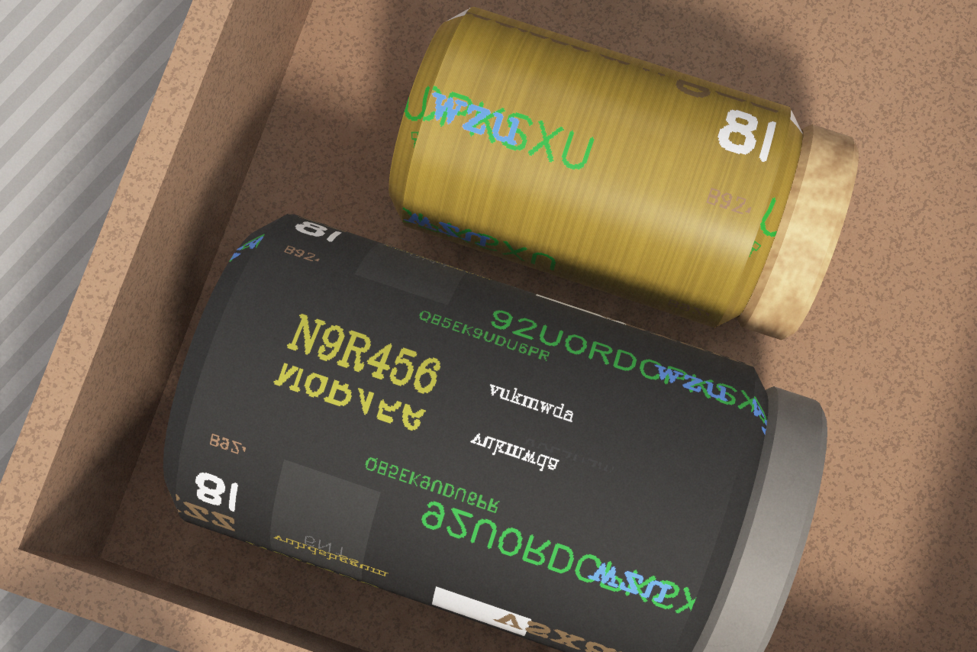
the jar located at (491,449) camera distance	33.0 cm
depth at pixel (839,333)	41.9 cm
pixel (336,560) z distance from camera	35.1 cm
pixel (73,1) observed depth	44.1 cm
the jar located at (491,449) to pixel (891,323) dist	14.9 cm
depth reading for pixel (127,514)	40.9 cm
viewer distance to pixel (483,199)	37.3 cm
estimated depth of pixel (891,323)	42.0 cm
